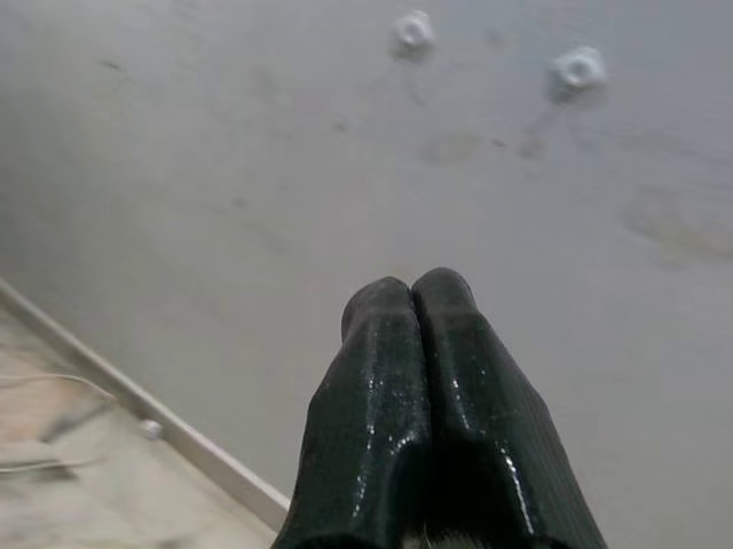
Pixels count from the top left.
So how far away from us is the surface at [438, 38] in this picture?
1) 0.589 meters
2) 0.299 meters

1

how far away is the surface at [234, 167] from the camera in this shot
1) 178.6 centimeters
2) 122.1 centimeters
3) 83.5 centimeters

3

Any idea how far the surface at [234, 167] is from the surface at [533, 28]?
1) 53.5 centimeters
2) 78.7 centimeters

1

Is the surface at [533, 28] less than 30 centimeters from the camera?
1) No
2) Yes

1

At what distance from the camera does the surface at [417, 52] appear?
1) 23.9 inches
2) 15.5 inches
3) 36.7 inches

1

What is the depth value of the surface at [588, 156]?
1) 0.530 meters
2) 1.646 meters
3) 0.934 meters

1

